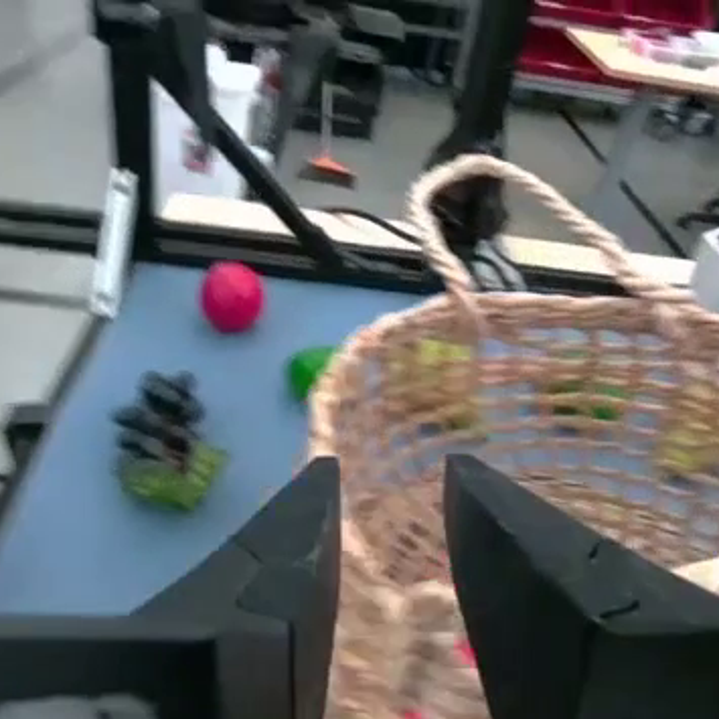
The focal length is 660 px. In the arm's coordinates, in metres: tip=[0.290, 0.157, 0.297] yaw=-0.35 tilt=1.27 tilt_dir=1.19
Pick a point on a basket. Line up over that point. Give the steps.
Basket: pixel (673, 424)
Going straight down, the gripper lands: below the picture
Gap right in the picture ≈ 0.204 m
Gap up in the picture ≈ 0.203 m
Picture right, in the arm's axes = (cos(yaw), sin(yaw)) = (cos(-0.35), sin(-0.35)) = (0.939, -0.343)
Picture up, in the arm's axes = (-sin(yaw), cos(yaw)) = (0.343, 0.939)
Move = gap right × picture right + gap up × picture up = 0.204 × (0.939, -0.343) + 0.203 × (0.343, 0.939) = (0.261, 0.121) m
Target = tip + move = (0.290, 0.157) + (0.261, 0.121) = (0.551, 0.278) m
Distance to move = √(0.261² + 0.121²) = 0.288 m
Lined up before moving (within 0.02 m)? 0.288 ≥ 0.02, so no
